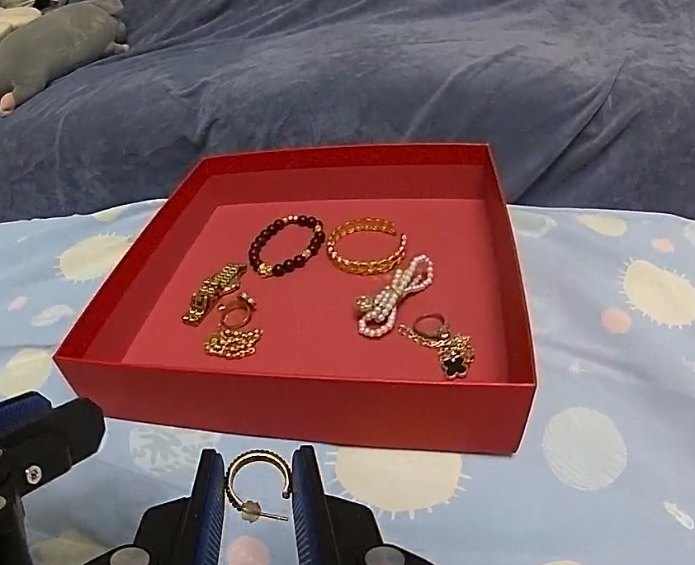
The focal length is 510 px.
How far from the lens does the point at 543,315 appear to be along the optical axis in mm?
297

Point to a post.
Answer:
(271, 516)

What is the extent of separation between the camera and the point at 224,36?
1081 millimetres

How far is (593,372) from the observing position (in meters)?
0.26

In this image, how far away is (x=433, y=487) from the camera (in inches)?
8.59

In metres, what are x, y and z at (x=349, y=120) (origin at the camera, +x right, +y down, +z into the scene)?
(0.010, -0.263, 0.799)

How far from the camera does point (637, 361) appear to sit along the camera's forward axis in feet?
0.84

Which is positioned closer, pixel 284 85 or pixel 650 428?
pixel 650 428

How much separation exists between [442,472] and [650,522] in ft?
0.36

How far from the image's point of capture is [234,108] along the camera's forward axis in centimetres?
82.3

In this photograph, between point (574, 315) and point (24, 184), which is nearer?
point (574, 315)

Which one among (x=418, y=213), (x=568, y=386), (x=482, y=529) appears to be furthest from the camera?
(x=418, y=213)

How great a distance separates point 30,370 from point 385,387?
0.25 m

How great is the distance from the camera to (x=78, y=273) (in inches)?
15.19

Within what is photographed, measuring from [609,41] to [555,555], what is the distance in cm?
95.8

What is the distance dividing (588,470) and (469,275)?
0.505ft

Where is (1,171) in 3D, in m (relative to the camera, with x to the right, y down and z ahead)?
(-0.761, -0.273, 0.933)

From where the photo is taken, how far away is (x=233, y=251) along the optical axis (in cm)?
38.4
